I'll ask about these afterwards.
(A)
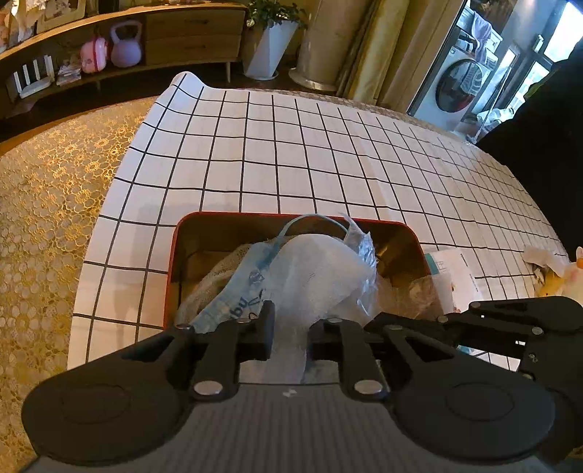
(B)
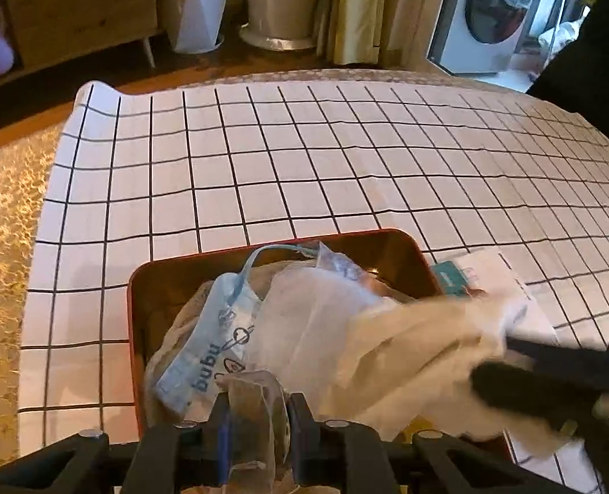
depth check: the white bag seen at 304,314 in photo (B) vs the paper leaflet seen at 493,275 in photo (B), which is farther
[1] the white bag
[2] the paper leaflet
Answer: 2
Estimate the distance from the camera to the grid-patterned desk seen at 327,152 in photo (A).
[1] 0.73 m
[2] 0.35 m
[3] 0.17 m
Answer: 2
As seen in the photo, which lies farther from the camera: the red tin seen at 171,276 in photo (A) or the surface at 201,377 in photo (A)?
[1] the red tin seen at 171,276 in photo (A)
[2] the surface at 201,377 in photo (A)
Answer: 1
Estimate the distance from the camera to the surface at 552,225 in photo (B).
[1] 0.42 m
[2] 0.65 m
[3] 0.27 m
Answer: 1
